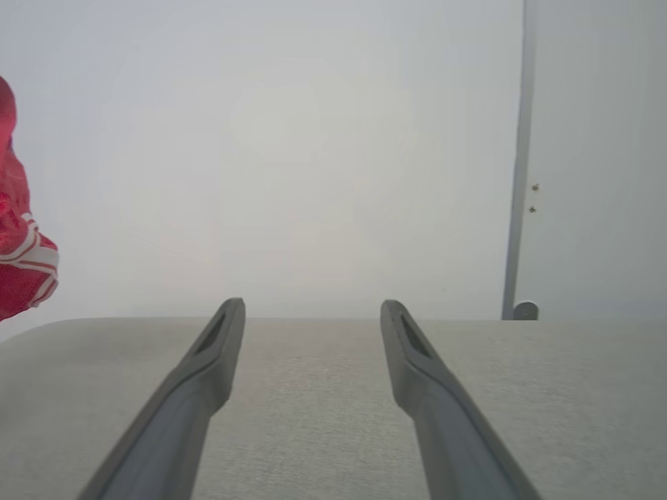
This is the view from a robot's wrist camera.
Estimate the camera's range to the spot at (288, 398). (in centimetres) 29.5 centimeters or so.
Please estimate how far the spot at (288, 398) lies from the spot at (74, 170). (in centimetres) Somewhere around 65.9 centimeters.
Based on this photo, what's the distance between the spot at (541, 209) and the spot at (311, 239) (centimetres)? Roughly 40.6 centimeters.
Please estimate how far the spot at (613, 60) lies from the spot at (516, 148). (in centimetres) Around 17.3 centimeters, point to point.
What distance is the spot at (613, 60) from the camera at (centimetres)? 53.6 centimeters from the camera.
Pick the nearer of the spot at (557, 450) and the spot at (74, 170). The spot at (557, 450) is the nearer one.
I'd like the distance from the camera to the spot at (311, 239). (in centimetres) It's roughly 63.9 centimeters from the lens.
